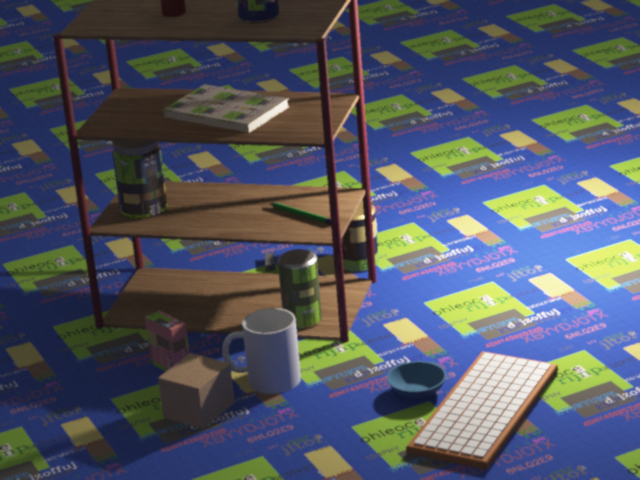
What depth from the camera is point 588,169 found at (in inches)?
144.21

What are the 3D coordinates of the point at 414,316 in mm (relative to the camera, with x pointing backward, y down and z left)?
(-3183, 130, -160)

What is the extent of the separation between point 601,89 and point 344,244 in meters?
0.957

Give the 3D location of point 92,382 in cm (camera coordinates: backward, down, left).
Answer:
(-306.5, 23.3, 37.2)

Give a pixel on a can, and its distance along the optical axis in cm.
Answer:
(300, 286), 312.0 cm

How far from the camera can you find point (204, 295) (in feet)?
10.816

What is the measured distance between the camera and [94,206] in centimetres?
368.3

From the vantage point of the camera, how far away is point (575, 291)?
10.561 ft

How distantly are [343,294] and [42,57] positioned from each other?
5.382ft

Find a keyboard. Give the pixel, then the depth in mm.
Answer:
(482, 410), 2864 mm

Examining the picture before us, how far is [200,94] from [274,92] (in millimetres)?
126

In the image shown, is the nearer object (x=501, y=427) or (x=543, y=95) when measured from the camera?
(x=501, y=427)

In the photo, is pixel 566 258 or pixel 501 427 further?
pixel 566 258

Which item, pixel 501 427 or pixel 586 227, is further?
pixel 586 227

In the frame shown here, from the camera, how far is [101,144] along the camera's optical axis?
396.2 cm

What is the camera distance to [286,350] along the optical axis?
2965 mm

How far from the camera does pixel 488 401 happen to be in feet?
9.470

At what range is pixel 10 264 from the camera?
3480 mm

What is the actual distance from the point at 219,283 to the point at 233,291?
0.043 meters
